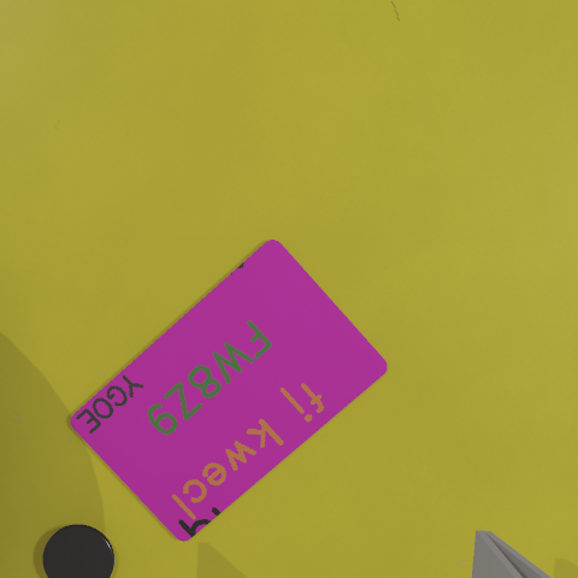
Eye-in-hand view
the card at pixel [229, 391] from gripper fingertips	7.1 cm.
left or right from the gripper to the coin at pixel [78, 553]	Left.
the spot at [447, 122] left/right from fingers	Right 6.6 cm.
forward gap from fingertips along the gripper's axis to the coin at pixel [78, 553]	6.7 cm.
